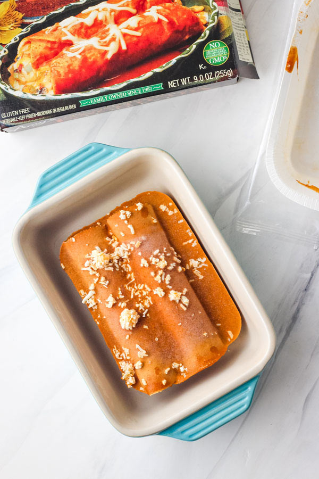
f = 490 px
The true length of the enchilada in baking dish seen at 151,292, not its pixel size, is 5.7 in.
Along its longest axis, the baking dish handle seen at 74,170 measures 3.7 in.
As the crow flies, the enchilada in baking dish seen at 151,292 to the baking dish handle seen at 74,170 is 4.7 in.
The distance between the camera and the enchilada in baking dish seen at 151,292 comes out to 15.7 in.
